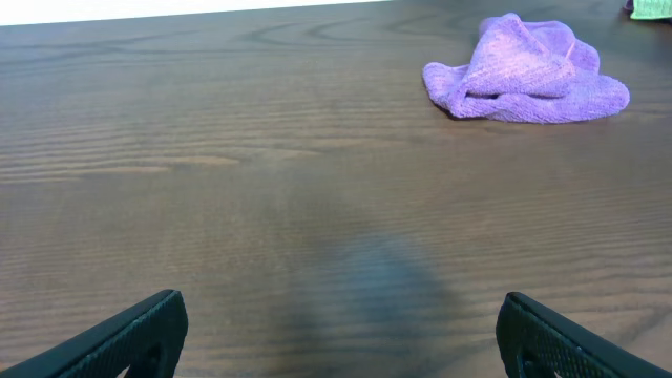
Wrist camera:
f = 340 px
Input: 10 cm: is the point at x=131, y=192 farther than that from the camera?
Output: Yes
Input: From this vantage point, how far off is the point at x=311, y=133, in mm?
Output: 333 mm
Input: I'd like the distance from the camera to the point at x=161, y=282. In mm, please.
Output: 231 mm
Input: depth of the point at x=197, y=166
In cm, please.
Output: 30.5 cm
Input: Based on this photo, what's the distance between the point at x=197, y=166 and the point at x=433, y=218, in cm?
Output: 20.8 cm
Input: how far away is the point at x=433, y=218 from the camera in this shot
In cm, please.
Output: 26.5 cm
